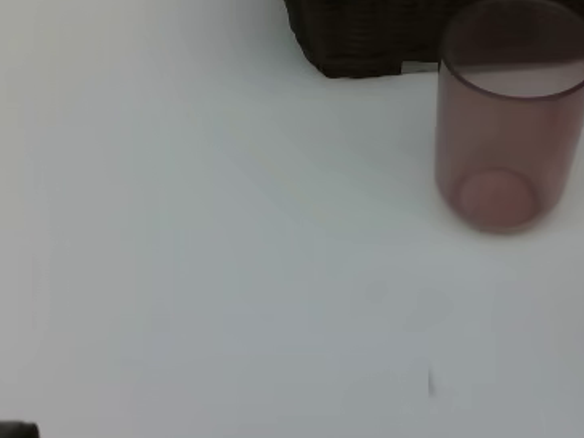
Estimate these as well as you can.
As for point column 42, row 191 and point column 416, row 356, the farther away is point column 42, row 191.
Between point column 340, row 79 and point column 482, row 331, the one that lies farther from the camera is point column 340, row 79.
In this photo, of point column 466, row 220 and point column 167, row 32, the one closer to the camera is point column 466, row 220.
Point column 217, row 238 is at a depth of 487 mm.
Going straight from point column 217, row 238 to point column 42, row 191 covers 99 mm.
